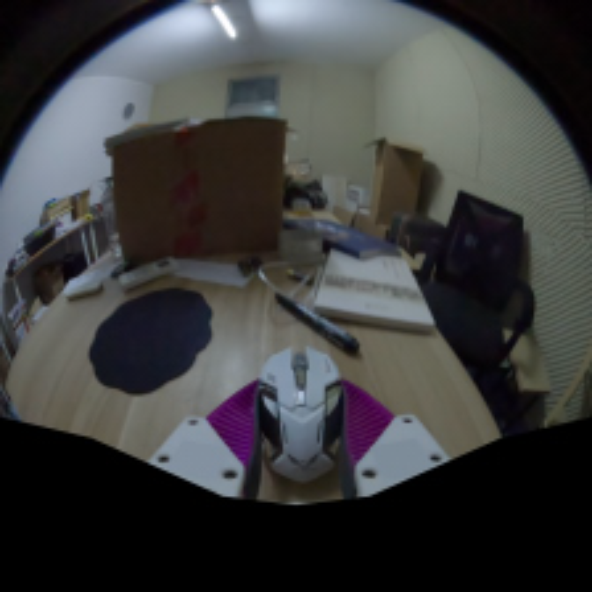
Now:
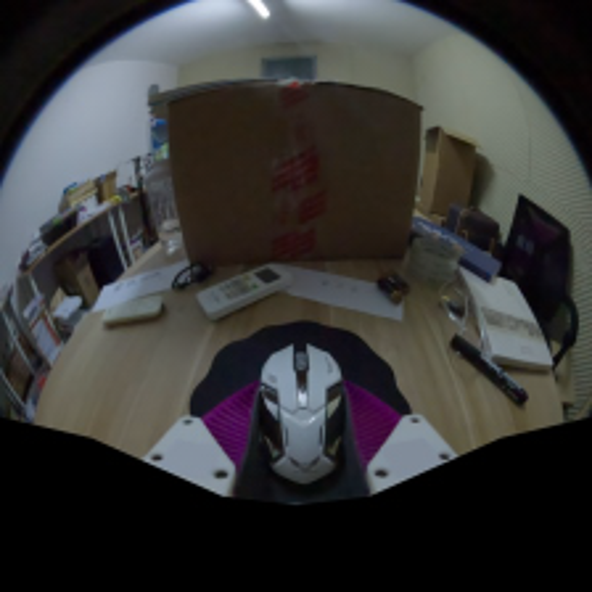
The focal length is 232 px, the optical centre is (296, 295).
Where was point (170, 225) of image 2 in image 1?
[117, 237]
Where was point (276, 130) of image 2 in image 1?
[172, 163]
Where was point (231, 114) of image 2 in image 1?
[146, 155]
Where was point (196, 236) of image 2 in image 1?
[127, 240]
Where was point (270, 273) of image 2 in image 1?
[166, 262]
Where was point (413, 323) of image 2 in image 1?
[251, 288]
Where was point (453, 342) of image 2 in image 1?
[276, 297]
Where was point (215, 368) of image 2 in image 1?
[116, 312]
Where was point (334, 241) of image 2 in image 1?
[216, 239]
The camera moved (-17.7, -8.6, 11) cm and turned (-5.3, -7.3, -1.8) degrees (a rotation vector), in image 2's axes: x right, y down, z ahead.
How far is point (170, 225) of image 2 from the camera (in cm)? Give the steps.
Match in image 1: (117, 237)
Lens distortion: too large to triangulate
Estimated depth: about 44.2 cm
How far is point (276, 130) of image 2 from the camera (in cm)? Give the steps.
Match in image 1: (172, 163)
Lens distortion: too large to triangulate
Estimated depth: about 26.9 cm
